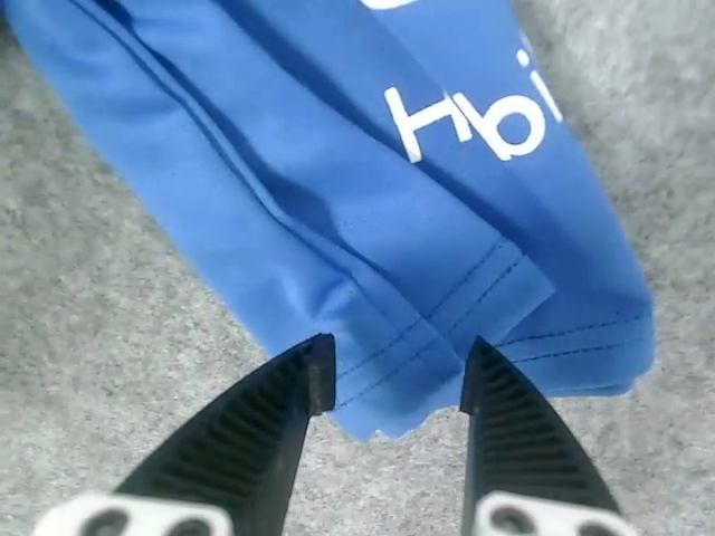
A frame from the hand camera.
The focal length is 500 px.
Compute the norm of the vector from the surface at (x=692, y=22) to the surface at (x=697, y=331). Round it. Answer: ~9 cm.
Which is farther away in this picture, the surface at (x=565, y=174) or the surface at (x=697, y=331)? Answer: The surface at (x=697, y=331).
I'd like to know the distance between the surface at (x=527, y=437) and the surface at (x=247, y=51). Round it. Answer: ~11 cm.
